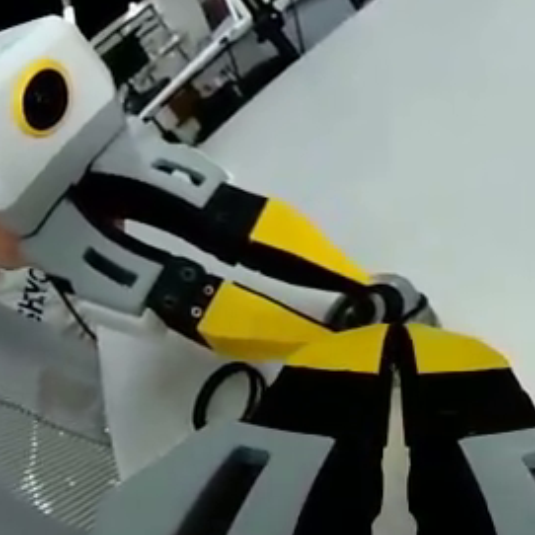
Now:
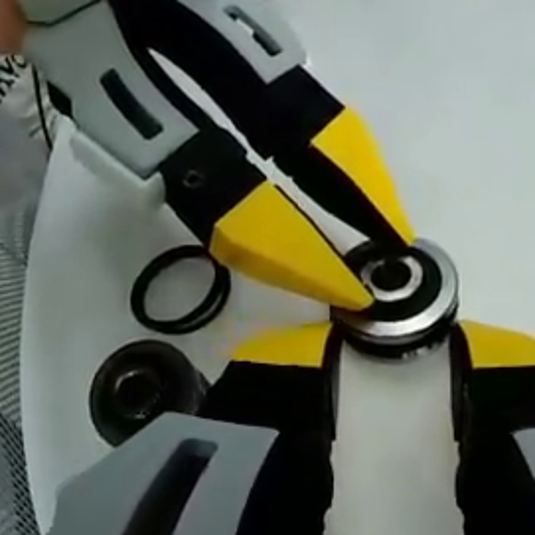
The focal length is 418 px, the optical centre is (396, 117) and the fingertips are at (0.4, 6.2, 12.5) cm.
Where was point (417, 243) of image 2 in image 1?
[375, 280]
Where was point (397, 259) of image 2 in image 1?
[364, 300]
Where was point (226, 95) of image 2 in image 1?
[184, 230]
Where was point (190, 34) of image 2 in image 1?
[136, 196]
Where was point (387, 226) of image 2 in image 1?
[341, 277]
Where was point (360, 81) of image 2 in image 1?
[311, 165]
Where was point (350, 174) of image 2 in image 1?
[289, 249]
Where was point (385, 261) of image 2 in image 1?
[355, 305]
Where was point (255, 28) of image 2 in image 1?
[181, 169]
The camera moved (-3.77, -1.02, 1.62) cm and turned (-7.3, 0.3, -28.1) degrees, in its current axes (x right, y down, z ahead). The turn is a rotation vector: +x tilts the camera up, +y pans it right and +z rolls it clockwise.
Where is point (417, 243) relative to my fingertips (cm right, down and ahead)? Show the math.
Match in image 1: (375, 280)
Lens distortion: small
With the camera's turn undone = (375, 280) rotated by (7.3, -0.3, 28.1) degrees = (315, 195)
Parallax in x = 315 - 417 = -102 px
Pixels from centre = 315 - 396 = -81 px
Depth = (focal length * move right - pixels from centre * move ahead) / parallax = (418 * (-3.77) - (-81) * 1.62) / (-102) = (-1575.86 - (-131.22)) / (-102) = -1444.64 / (-102) = 14.2 cm
Right of the camera = (x - centre x) * depth / focal length = (417 - 396) * 14.2 / 418 = 0.7 cm
Down from the camera = (y - centre y) * depth / focal length = (243 - 117) * 14.2 / 418 = 4.3 cm
Offset = (right, down, depth) - fingertips = (0.7, 4.3, 14.2) - (0.4, 6.2, 12.5) = (0.3, -1.9, 1.7) cm
Is that point where the fingertips would close? no
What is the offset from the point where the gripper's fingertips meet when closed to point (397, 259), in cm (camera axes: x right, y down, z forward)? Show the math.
Match in image 1: (364, 300)
Lens distortion: too large to triangulate
Estimated depth: about 13.1 cm
Right of the camera: about 0.0 cm
Down from the camera: about 4.7 cm
Offset = (right, down, depth) - fingertips = (0.0, 4.7, 13.1) - (0.4, 6.2, 12.5) = (-0.4, -1.5, 0.6) cm
Is that point where the fingertips would close? maybe
